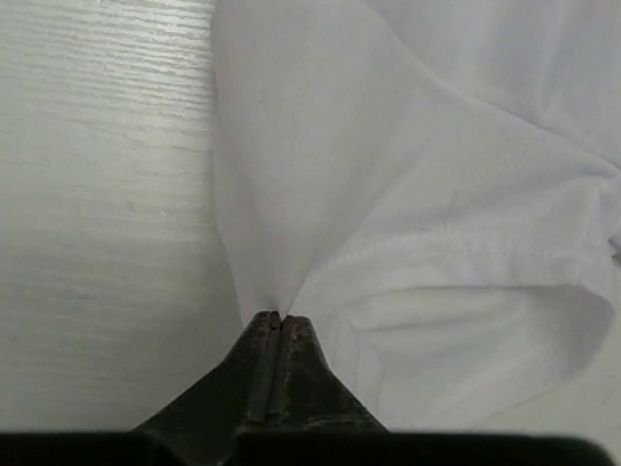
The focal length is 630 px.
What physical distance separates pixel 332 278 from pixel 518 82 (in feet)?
0.289

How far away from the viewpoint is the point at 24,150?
193 mm

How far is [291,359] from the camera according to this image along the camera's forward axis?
0.111 metres

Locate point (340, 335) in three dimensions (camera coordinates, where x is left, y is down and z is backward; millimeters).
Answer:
(-10, 33, -201)

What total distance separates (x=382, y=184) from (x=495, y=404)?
0.091 metres

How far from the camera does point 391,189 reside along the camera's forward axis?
0.198 metres

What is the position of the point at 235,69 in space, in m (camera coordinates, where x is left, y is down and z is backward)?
(0.023, -0.050, -0.196)

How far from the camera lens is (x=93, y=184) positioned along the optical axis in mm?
198

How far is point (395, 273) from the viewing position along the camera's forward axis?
200 mm

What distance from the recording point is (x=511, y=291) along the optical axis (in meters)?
0.212

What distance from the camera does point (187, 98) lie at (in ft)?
0.657

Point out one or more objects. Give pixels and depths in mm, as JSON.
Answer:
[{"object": "cloth", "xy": [446, 158], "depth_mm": 202}]

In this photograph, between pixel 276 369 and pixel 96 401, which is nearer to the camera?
pixel 276 369

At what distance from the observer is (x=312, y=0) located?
193 mm

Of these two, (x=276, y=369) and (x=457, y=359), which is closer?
(x=276, y=369)

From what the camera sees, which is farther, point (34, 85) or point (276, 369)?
point (34, 85)

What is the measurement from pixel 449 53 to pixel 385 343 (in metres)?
0.096
